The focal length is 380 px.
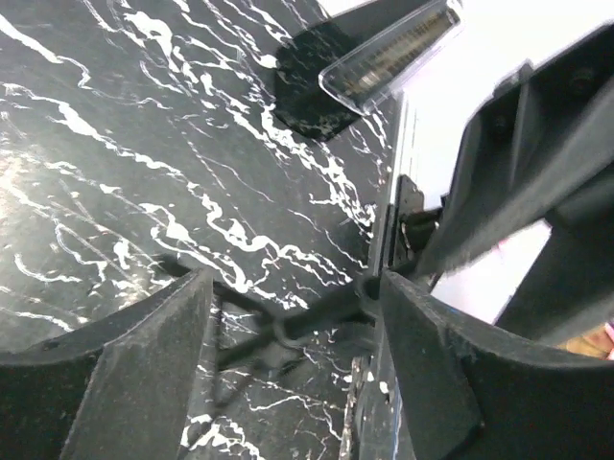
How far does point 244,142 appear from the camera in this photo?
0.388 metres

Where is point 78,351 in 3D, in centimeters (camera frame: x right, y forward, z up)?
(-4.1, 6.9, -2.2)

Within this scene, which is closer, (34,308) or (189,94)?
(34,308)

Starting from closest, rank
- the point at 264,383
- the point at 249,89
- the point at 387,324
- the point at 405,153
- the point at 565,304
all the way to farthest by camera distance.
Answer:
the point at 565,304
the point at 387,324
the point at 264,383
the point at 249,89
the point at 405,153

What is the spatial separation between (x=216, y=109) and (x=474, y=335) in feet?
1.135

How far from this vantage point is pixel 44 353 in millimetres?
66

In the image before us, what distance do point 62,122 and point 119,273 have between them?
0.384 ft

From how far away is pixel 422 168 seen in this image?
0.683m

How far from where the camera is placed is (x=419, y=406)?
10.2 cm

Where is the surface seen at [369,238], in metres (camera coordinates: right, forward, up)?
(0.096, 0.515, -0.007)

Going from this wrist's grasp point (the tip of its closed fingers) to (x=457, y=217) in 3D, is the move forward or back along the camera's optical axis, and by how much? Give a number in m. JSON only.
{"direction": "back", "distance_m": 0.023}

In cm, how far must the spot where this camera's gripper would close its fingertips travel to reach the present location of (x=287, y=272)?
24.6

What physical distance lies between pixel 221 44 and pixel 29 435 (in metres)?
0.411

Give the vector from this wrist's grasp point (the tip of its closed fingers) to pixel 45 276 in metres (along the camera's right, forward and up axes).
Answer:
(-0.165, 0.094, -0.010)

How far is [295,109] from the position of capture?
0.427 m

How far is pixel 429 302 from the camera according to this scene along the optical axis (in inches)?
4.21

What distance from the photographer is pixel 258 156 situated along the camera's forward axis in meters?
0.399

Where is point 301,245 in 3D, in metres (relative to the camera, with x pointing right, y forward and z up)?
(0.002, 0.418, -0.014)

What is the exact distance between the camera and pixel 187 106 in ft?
1.142

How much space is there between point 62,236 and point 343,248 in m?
0.306

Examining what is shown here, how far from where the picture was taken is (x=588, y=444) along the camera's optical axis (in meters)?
0.048

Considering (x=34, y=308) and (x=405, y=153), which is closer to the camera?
(x=34, y=308)

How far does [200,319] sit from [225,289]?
205 mm

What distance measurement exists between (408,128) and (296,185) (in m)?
0.339

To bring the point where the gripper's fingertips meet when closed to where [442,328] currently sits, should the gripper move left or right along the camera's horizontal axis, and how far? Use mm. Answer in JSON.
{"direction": "right", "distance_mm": 36}

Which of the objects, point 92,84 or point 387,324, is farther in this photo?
point 92,84

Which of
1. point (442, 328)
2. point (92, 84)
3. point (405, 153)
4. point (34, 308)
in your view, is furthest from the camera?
point (405, 153)
